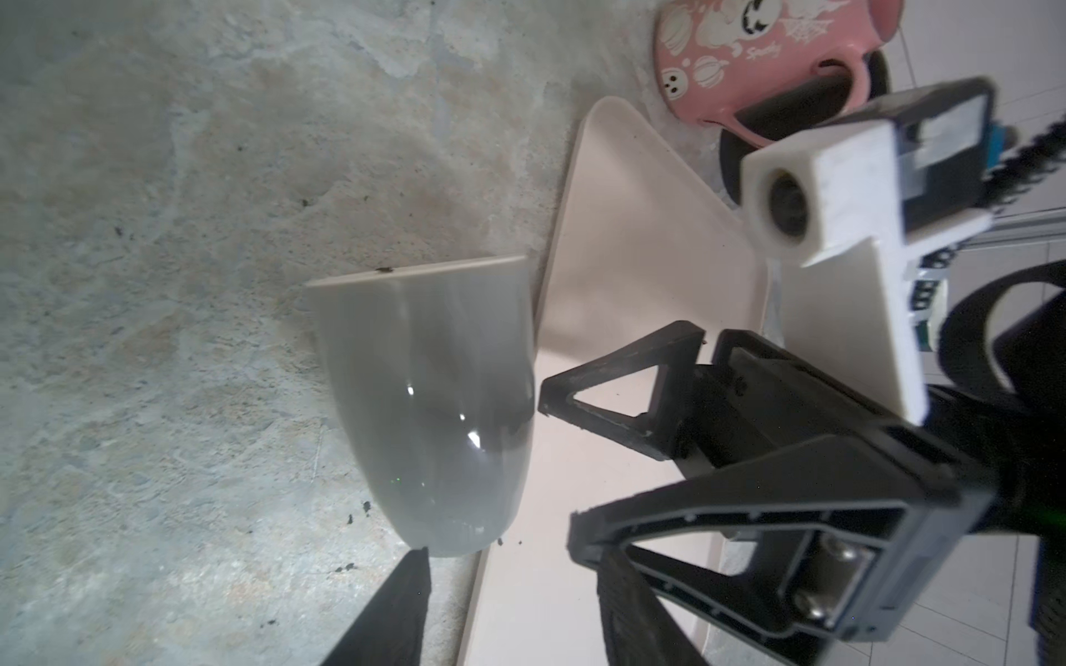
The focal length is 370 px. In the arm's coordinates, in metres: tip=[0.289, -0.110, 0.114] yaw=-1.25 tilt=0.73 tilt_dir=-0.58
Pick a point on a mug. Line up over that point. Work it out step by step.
Mug: pixel (738, 51)
Where the gripper would land: (383, 458)
Gap right in the picture ≈ 0.206 m
Gap up in the picture ≈ 0.227 m
Picture right, in the arm's axes = (cos(yaw), sin(yaw)) = (cos(-1.25), sin(-1.25)) = (0.315, -0.949)
Picture up, in the arm's axes = (-sin(yaw), cos(yaw)) = (0.949, 0.315)
Move = gap right × picture right + gap up × picture up = 0.206 × (0.315, -0.949) + 0.227 × (0.949, 0.315) = (0.280, -0.124) m
Target = tip + move = (0.289, -0.110) + (0.280, -0.124) = (0.569, -0.234) m
Distance to move = √(0.280² + (-0.124)²) = 0.306 m
Lined up already (within 0.02 m)? 0.306 ≥ 0.02, so no
